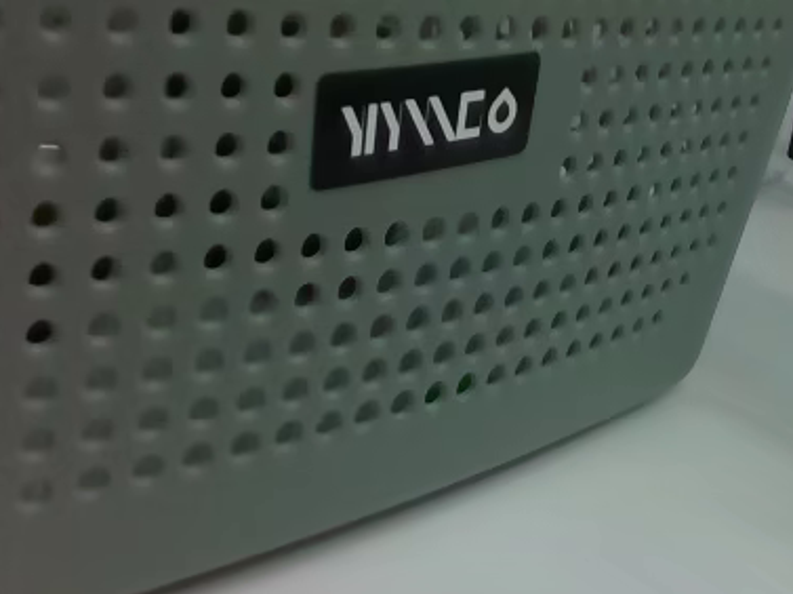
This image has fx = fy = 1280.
| the small black label at (411,121) - width | 2.1 cm. |
| measured distance the small black label at (411,121) to the grey perforated storage bin at (200,344) | 5.8 cm. |
| the small black label at (411,121) depth | 24.5 cm. |
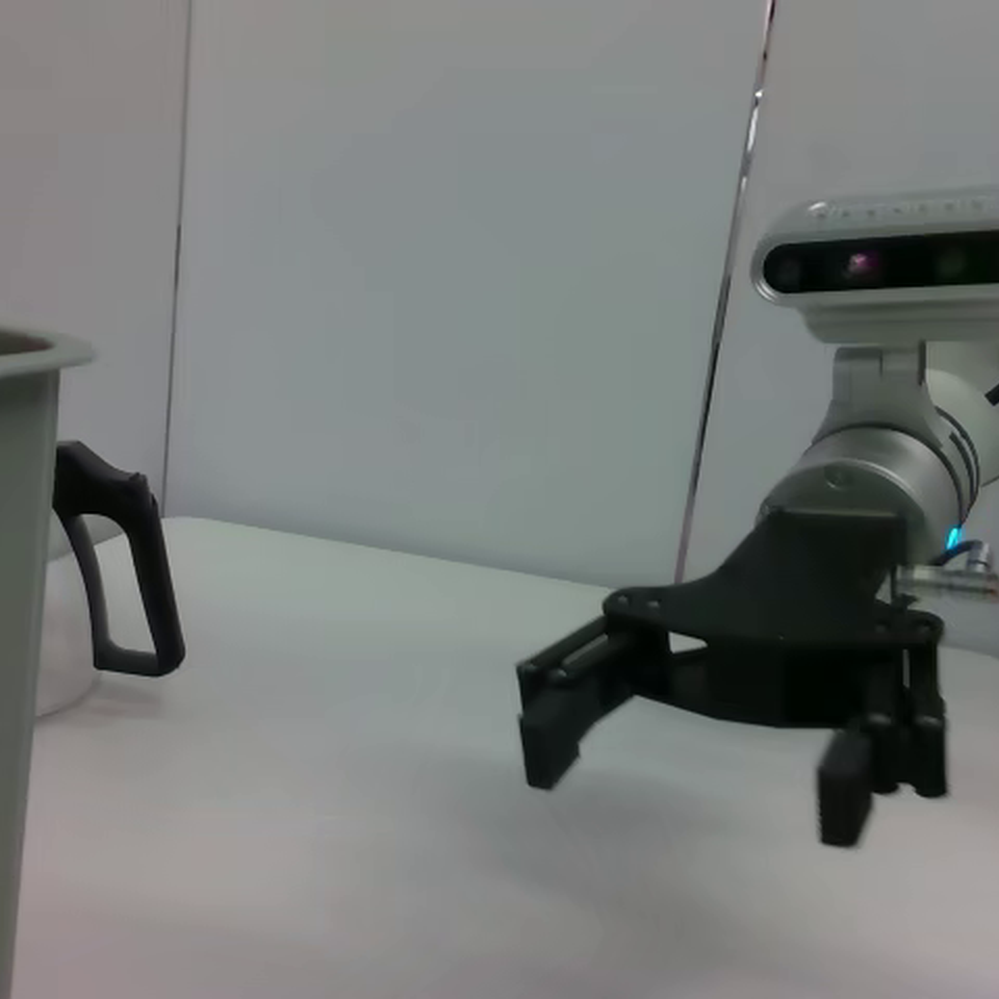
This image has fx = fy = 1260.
| the black handle at (90,488) depth | 54.7 cm. |
